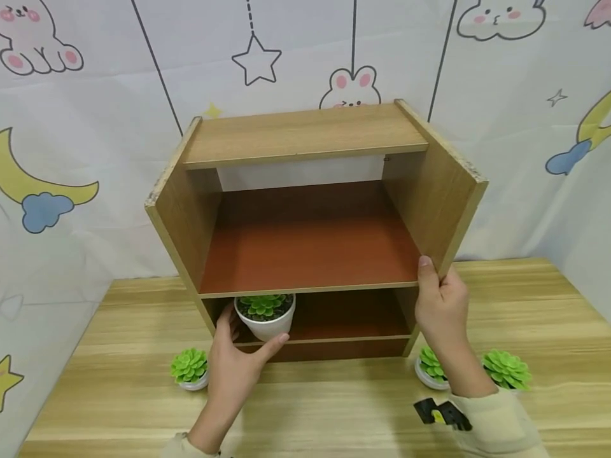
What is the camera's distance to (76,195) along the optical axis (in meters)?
0.552

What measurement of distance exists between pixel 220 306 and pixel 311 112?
356 mm

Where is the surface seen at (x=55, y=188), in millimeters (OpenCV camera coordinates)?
(-460, -83, 535)

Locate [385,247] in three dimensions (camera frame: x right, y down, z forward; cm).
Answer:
(12.0, 3.1, 48.5)

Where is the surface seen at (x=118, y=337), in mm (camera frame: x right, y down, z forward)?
(-370, 239, 587)

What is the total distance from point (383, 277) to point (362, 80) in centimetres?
31.8

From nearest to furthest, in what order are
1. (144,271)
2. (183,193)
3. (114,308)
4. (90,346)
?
1. (183,193)
2. (90,346)
3. (114,308)
4. (144,271)

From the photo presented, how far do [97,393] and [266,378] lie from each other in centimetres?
29.3

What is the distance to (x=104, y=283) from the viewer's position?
679 millimetres

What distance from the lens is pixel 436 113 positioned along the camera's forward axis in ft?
1.629

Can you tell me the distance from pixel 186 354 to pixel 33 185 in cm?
42.0

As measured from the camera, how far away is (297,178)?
0.567 m

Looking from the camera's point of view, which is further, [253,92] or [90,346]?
[90,346]

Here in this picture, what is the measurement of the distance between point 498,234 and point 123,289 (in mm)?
831

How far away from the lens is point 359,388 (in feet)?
1.713

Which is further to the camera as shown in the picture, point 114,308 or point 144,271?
point 144,271

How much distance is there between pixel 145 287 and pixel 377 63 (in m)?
0.676

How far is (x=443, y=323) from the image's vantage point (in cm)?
37.7

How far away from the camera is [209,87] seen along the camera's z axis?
452 mm

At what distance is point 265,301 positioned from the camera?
43.7 centimetres

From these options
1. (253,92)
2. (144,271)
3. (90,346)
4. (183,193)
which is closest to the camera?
(183,193)

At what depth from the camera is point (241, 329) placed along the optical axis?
1.625ft
